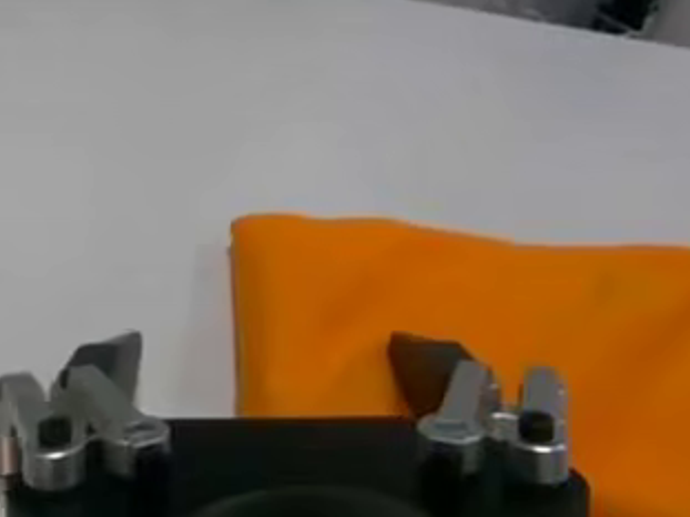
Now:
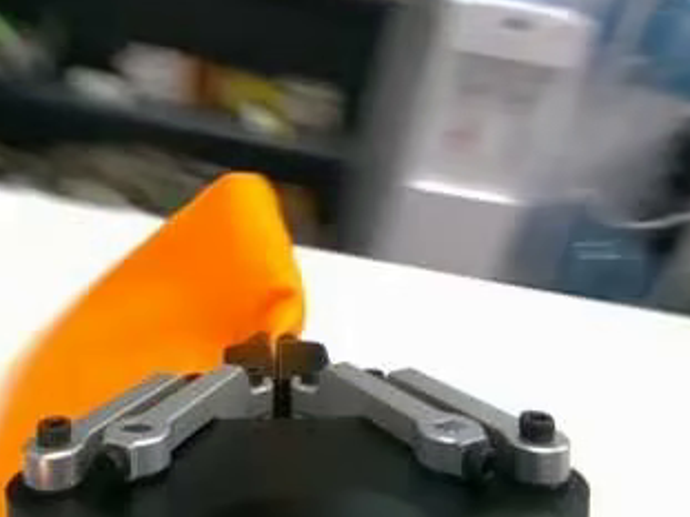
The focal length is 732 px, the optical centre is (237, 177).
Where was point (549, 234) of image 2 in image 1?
hidden
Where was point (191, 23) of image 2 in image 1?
out of view
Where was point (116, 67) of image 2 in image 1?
out of view
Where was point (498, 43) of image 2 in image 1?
out of view
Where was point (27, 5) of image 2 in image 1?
out of view
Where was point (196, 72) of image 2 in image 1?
out of view
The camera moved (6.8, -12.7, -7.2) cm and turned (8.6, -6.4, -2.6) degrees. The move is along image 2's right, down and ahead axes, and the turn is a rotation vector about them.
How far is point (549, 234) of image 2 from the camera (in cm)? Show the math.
In image 1: hidden, so can't triangulate
Depth by eye ≈ 183.6 cm
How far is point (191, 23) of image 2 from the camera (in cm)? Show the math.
In image 1: out of view, so can't triangulate
Depth by eye ≈ 189.3 cm
